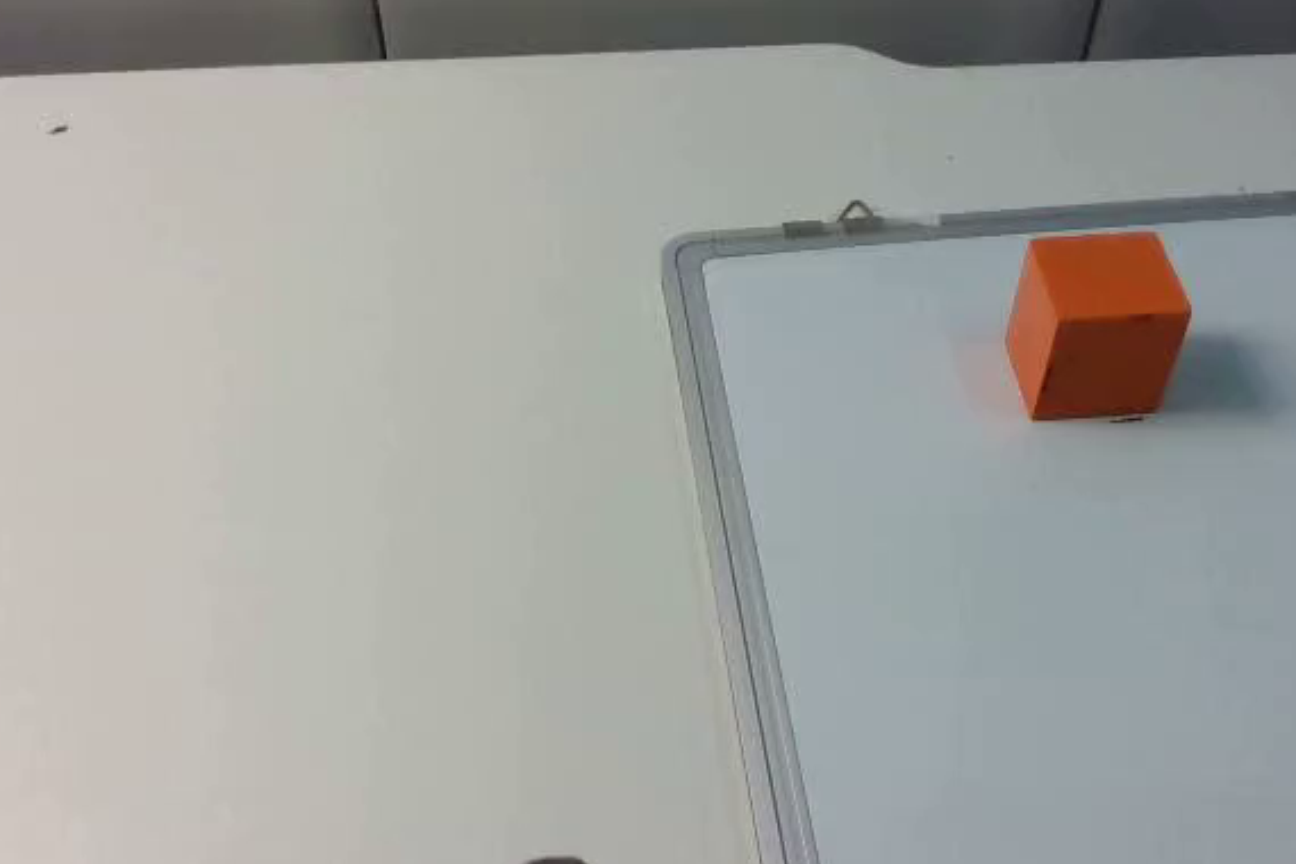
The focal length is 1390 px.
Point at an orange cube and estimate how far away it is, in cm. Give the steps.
Position in the image: (1101, 305)
Endpoints: (1094, 234), (1103, 414)
Size in the image = sqrt((1103 - 1094)^2 + (414 - 234)^2) = 180 px
True size ≈ 6.7 cm
Depth = focal length * true size / size in the image = 1390 * 6.7 / 180 = 51.7 cm
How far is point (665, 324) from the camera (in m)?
0.591
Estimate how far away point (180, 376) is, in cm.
57.0
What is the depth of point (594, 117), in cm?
69.8
